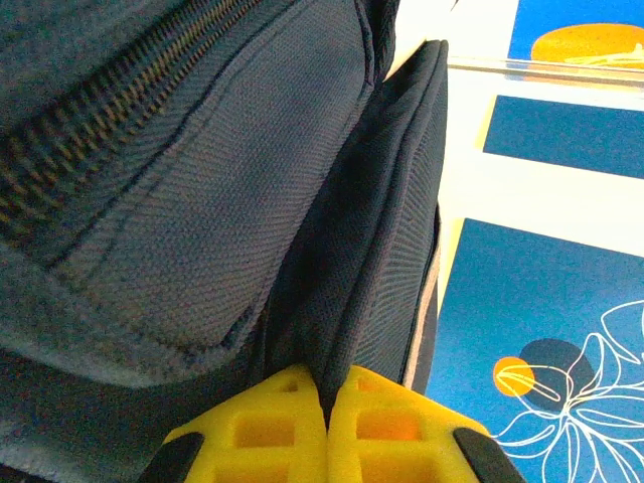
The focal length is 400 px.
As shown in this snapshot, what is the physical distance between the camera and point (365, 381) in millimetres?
82

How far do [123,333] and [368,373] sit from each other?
49 millimetres

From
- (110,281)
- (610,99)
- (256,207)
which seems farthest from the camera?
(610,99)

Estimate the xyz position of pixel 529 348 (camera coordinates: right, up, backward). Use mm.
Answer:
(323, -168, -612)

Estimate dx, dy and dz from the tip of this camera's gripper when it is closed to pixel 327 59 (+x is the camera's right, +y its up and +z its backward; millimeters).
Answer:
(0, 78, -1)

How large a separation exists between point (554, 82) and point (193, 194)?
0.686m

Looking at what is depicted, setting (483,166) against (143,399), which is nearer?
(143,399)

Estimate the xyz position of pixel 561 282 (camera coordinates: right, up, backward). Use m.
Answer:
(0.367, -0.063, -0.601)

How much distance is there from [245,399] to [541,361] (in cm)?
65.6

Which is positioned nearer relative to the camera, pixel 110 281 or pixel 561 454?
pixel 110 281

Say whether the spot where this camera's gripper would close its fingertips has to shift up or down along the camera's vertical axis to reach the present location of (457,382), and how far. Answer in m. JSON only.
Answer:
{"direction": "down", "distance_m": 0.197}

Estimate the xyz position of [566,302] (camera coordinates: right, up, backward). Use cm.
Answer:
(37.1, -9.4, -59.8)

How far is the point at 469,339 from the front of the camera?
25.18 inches

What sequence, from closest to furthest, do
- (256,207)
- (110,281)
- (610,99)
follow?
(110,281) < (256,207) < (610,99)

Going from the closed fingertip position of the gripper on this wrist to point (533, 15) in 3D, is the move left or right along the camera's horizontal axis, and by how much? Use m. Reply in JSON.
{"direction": "right", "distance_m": 0.261}

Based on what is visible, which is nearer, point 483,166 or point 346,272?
point 346,272

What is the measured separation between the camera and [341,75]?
99 mm

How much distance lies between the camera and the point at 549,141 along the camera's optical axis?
0.611 metres

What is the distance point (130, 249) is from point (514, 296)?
0.658m

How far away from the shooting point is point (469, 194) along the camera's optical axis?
2.117 feet

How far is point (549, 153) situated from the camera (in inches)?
24.04

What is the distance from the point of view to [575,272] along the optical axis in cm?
59.6

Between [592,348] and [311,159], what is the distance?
66.2cm

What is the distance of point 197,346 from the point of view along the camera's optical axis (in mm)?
71

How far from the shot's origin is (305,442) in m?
0.062

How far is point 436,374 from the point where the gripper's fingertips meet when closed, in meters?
0.619
